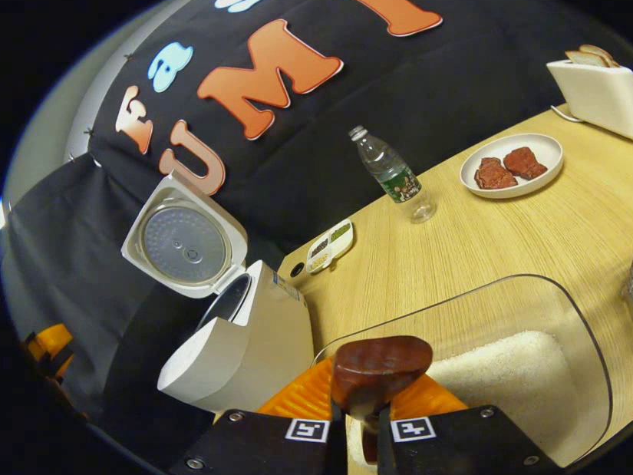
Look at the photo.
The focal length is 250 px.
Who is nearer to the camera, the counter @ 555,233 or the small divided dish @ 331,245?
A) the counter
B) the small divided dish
A) the counter
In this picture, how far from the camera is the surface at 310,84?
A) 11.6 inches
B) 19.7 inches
B) 19.7 inches
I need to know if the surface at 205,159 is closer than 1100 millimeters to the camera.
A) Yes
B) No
A) Yes
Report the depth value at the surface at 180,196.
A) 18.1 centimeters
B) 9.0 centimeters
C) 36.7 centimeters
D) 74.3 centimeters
C) 36.7 centimeters
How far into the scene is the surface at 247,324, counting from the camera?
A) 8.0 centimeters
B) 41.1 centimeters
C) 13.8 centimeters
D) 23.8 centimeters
D) 23.8 centimeters
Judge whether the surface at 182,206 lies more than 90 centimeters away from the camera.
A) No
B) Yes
A) No
